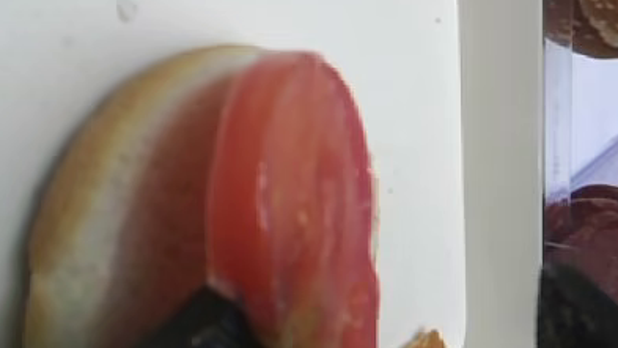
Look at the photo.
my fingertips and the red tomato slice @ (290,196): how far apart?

29mm.

